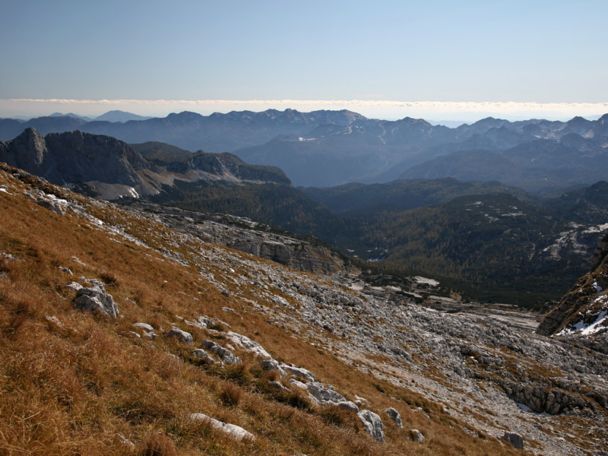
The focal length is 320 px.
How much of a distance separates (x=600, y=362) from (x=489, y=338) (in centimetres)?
1907

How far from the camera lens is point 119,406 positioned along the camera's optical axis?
7.62 metres

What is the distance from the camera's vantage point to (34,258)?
15831 mm

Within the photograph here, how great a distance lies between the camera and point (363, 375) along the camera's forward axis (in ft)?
94.1

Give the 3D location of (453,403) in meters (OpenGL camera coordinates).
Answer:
(15.20, -17.82, -32.52)

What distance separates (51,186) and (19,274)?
59399 millimetres

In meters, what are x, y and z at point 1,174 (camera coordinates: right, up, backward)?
(-40.18, 7.09, -44.08)

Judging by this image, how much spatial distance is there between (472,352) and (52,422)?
54.3m

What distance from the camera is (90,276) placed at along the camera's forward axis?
1787 centimetres

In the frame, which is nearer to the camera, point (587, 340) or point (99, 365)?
point (99, 365)

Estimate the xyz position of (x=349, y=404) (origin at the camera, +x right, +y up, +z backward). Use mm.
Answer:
(2122, -8098, -14759)

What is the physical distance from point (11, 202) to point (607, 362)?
8655 centimetres

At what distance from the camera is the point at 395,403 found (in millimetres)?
24054

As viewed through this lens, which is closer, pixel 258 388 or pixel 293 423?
pixel 293 423

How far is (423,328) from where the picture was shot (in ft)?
184

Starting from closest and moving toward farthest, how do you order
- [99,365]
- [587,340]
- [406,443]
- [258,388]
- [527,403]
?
1. [99,365]
2. [258,388]
3. [406,443]
4. [527,403]
5. [587,340]

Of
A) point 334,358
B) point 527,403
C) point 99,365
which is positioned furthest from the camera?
point 527,403

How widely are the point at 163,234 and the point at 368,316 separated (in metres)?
39.3

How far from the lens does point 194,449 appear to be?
270 inches

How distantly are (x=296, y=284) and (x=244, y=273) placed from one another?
9674 mm

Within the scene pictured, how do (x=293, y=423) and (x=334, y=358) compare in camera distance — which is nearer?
(x=293, y=423)

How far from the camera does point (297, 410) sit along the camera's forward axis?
36.0 feet

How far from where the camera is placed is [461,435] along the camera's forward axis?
24.1 meters
